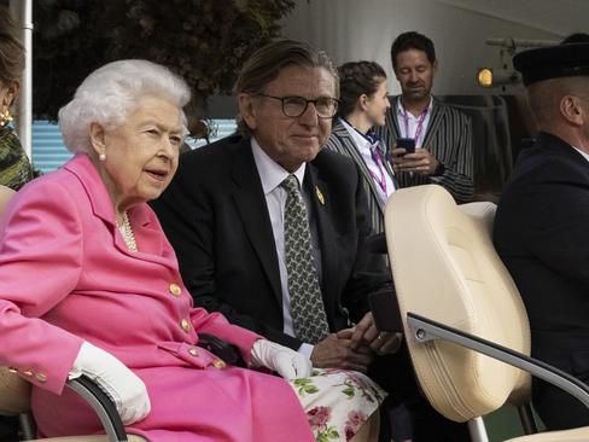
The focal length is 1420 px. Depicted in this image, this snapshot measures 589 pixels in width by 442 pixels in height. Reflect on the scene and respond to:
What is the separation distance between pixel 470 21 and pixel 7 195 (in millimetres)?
3656

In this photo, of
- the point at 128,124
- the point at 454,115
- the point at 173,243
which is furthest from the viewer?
the point at 454,115

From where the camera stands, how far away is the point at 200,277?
382 centimetres

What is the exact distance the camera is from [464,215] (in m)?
3.59

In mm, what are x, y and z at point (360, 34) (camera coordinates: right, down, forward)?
(309, -875, 6670)

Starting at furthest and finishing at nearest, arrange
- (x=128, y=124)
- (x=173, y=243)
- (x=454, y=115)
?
1. (x=454, y=115)
2. (x=173, y=243)
3. (x=128, y=124)

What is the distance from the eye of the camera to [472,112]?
647cm

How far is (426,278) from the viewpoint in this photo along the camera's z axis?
312cm

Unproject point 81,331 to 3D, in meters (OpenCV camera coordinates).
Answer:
(-0.46, 0.24, 3.04)

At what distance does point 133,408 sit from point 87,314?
0.88 feet

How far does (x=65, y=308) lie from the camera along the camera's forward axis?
3.02 meters

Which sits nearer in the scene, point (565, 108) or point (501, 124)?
point (565, 108)

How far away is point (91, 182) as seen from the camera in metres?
3.13

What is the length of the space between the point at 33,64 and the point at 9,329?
11.9 feet

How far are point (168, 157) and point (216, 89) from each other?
2.81m

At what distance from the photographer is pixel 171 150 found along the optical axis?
10.7ft

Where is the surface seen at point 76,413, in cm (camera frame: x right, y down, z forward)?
(-47, 42, 306)

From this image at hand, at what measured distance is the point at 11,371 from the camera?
2969mm

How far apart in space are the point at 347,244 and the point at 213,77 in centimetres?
162

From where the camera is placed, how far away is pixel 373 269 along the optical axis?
162 inches

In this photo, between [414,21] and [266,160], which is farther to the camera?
[414,21]

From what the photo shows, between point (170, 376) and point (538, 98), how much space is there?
4.44 ft

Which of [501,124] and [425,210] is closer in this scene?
[425,210]
